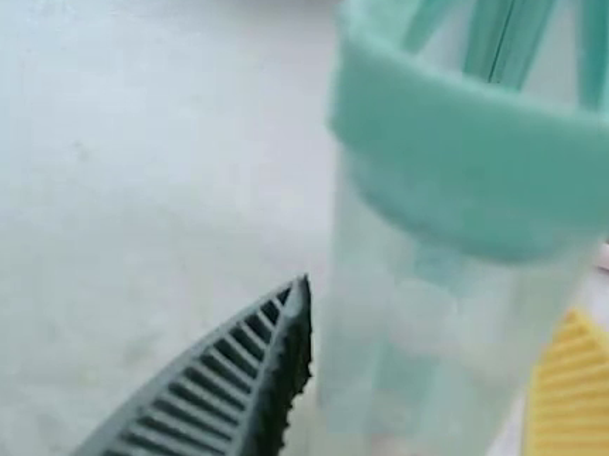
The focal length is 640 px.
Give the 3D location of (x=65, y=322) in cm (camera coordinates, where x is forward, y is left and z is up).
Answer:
(27.9, 9.9, -3.9)

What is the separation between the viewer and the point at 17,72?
0.390 m

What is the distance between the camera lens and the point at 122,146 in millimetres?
350

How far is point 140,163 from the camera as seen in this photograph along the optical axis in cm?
34.2

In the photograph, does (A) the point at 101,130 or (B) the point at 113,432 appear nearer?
(B) the point at 113,432

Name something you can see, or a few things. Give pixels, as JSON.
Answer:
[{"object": "pouch", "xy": [505, 148]}]

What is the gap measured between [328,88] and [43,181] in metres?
0.167

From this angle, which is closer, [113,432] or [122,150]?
[113,432]

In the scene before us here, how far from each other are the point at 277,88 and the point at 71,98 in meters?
0.119

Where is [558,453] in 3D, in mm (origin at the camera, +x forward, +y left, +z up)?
(92, -36, -32)

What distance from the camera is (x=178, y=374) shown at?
10.4cm

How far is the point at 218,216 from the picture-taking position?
31.8 centimetres

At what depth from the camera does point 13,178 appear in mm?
333

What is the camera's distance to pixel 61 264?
299mm

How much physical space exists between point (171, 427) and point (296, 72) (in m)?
0.326

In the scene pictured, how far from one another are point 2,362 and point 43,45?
223 mm

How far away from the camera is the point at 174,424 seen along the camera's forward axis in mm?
95

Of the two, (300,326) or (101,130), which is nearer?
(300,326)
